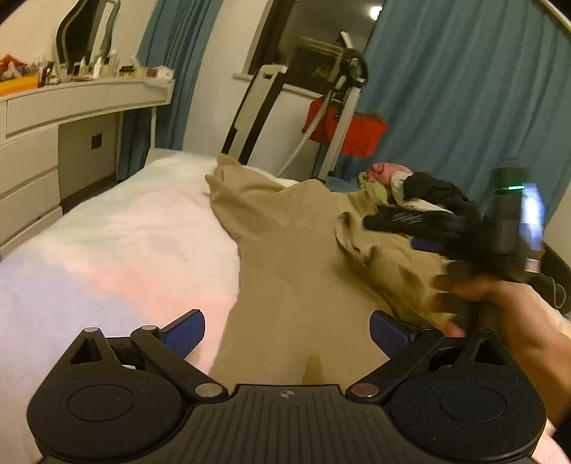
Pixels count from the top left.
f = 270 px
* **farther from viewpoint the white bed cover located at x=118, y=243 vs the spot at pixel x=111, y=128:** The spot at pixel x=111, y=128
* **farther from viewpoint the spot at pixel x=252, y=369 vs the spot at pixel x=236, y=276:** The spot at pixel x=236, y=276
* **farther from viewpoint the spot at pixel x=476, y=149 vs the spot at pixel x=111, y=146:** The spot at pixel x=111, y=146
